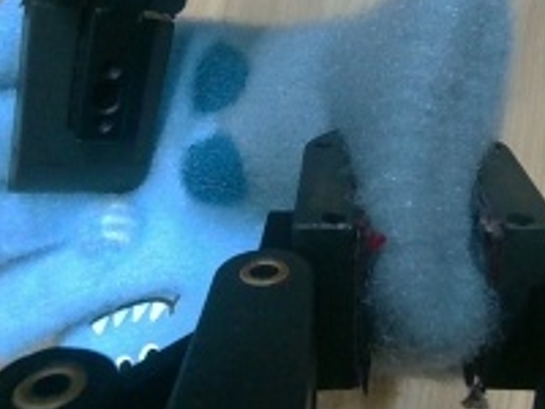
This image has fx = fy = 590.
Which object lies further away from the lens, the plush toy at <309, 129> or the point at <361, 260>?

The plush toy at <309, 129>

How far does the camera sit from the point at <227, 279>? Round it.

7 cm

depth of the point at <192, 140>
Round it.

13 cm

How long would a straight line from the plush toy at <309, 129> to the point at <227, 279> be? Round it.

4 cm

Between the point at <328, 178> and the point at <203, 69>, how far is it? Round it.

5 cm

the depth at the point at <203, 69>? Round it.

13 cm

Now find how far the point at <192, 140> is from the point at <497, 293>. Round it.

8 cm

